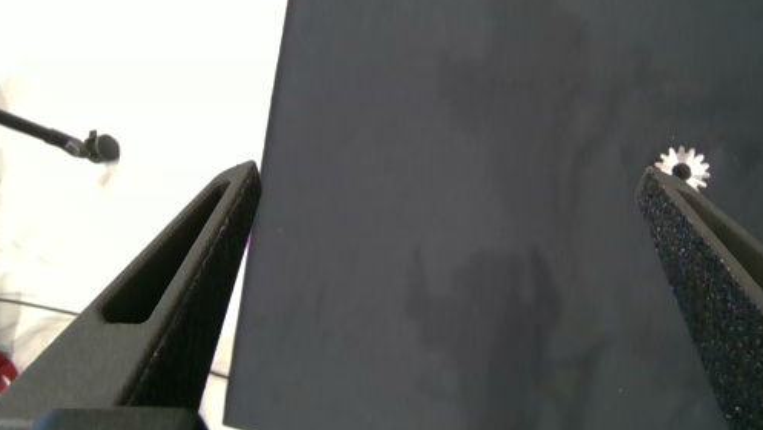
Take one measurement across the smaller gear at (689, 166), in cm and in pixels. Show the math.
Physical span ~ 3.7 cm
Edges: (666, 154), (708, 176)
Span in pixels = sqrt((708 - 666)**2 + (176 - 154)**2) = 47 px
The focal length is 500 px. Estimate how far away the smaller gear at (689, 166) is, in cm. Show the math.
Depth = focal length * physical span / span in pixels = 500 * 3.7 / 47 = 39.4 cm
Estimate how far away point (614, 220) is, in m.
0.434
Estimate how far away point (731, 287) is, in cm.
8.7
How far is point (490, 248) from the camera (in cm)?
45.2
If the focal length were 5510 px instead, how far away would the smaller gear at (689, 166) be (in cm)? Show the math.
Depth = focal length * physical span / span in pixels = 5510 * 3.7 / 47 = 433.8 cm
